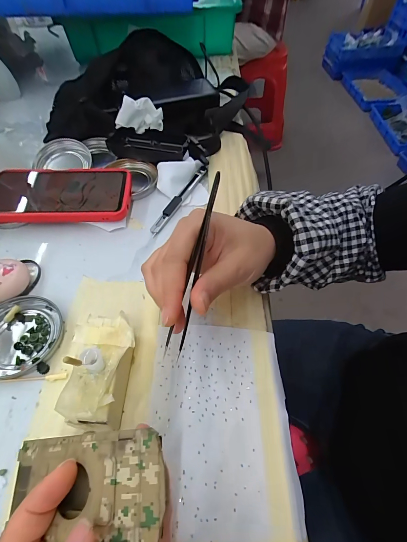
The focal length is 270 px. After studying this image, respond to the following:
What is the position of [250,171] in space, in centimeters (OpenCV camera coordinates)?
(6.7, -13.5, 40.4)

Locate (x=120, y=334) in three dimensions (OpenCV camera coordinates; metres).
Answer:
(-0.066, 0.053, 0.207)

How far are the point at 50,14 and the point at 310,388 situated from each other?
732 millimetres

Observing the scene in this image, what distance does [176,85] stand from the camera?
1.756 ft

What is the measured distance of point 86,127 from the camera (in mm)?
426

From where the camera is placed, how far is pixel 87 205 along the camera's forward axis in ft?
1.06

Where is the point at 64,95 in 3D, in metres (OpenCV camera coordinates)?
(-0.218, -0.268, 0.462)

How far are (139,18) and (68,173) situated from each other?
36.6 centimetres

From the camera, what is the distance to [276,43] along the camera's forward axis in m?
1.62

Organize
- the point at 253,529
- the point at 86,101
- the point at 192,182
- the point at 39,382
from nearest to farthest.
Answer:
the point at 253,529, the point at 39,382, the point at 192,182, the point at 86,101

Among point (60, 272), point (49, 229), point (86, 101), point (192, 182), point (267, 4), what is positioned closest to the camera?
point (60, 272)

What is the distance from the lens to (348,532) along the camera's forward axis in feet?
0.88

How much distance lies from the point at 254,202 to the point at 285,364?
0.950ft

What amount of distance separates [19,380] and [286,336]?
0.38 metres

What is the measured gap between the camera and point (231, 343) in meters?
0.24

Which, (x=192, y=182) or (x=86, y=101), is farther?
(x=86, y=101)

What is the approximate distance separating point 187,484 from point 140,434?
0.09 metres

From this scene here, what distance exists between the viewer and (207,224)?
0.19 meters

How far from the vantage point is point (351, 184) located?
2389 millimetres

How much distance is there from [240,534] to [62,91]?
1.979 ft

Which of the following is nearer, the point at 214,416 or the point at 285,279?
the point at 214,416

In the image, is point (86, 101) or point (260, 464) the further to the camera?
point (86, 101)

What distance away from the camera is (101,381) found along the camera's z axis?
185mm
